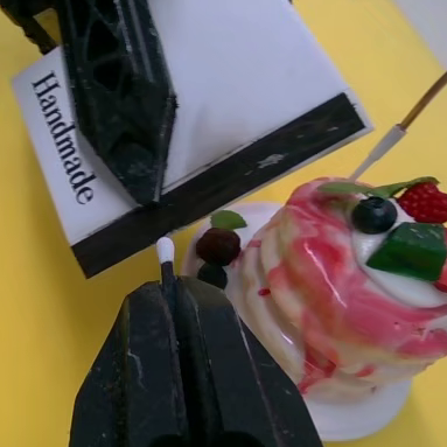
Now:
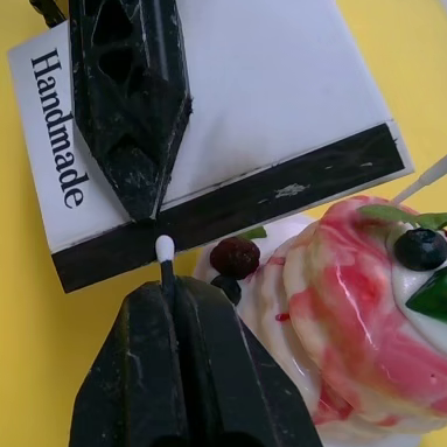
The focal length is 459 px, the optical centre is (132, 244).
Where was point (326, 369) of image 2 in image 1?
[306, 331]
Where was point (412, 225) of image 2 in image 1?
[365, 195]
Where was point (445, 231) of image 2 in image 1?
[395, 198]
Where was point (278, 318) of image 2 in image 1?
[260, 293]
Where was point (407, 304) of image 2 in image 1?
[367, 263]
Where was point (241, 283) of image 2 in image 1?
[226, 268]
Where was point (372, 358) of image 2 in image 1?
[343, 315]
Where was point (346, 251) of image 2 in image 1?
[310, 225]
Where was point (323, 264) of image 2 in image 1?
[292, 238]
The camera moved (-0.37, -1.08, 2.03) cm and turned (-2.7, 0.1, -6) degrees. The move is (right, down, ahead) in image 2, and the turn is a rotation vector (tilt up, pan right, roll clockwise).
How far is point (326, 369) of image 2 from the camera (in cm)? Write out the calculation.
Same point in image 1: (306, 331)
Lens distortion: small
Corrected for the turn = (306, 331) rotated by (2.7, -0.1, 6) degrees = (295, 326)
Shift in y = 326 - 369 = -43 px
Pixels from centre = 326 - 244 = 82 px
Depth = (focal length * move down - pixels from centre * move ahead) / shift = (459 * (-1.08) - 82 * 2.03) / (-43) = (-495.72 - 166.46) / (-43) = -662.18 / (-43) = 15.4 cm
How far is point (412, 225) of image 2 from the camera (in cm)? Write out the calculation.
Same point in image 1: (365, 195)
Lens distortion: small
Corrected for the turn = (365, 195) rotated by (2.7, -0.1, 6) degrees = (370, 198)
Shift in x = 370 - 412 = -42 px
Pixels from centre = 370 - 132 = 238 px
Depth = (focal length * move right - pixels from centre * move ahead) / shift = (459 * (-0.37) - 238 * 2.03) / (-42) = (-169.83 - 483.14) / (-42) = -652.97 / (-42) = 15.5 cm
